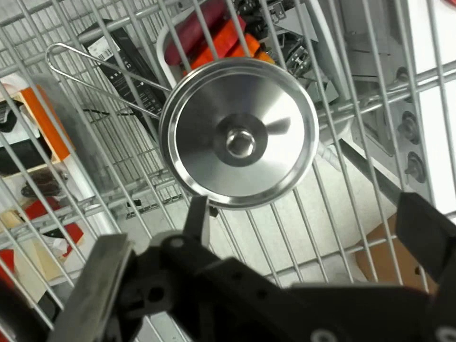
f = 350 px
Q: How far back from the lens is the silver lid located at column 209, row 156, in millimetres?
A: 230 millimetres from the camera.
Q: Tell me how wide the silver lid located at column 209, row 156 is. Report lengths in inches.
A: About 4.0 inches across.
